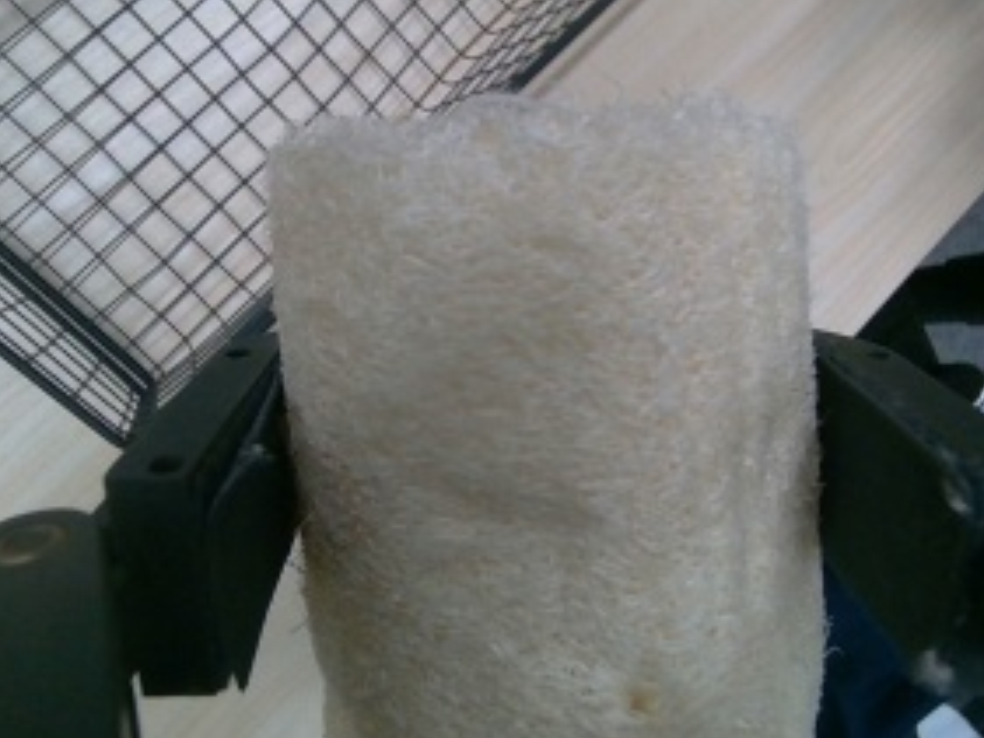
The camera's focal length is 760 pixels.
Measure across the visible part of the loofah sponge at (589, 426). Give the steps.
Real size ≈ 5.7 cm
Endpoints: (296, 436), (814, 419)
Size in pixels = √((814 - 296)² + (436 - 419)²) = 518 px
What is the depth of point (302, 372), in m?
0.080
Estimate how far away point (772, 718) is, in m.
0.080
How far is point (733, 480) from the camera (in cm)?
7.5
